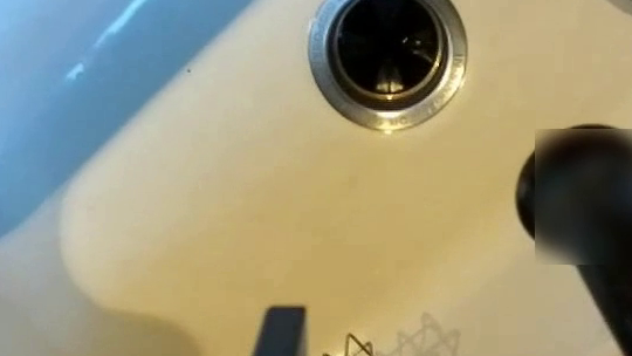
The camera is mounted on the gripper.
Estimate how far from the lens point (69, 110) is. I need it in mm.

About 643 millimeters.

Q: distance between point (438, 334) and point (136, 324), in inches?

About 9 inches.

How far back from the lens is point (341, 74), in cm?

About 64 centimeters.

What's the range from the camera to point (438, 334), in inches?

About 25 inches.

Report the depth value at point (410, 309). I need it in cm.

About 66 centimeters.

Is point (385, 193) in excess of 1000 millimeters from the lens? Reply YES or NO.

NO.

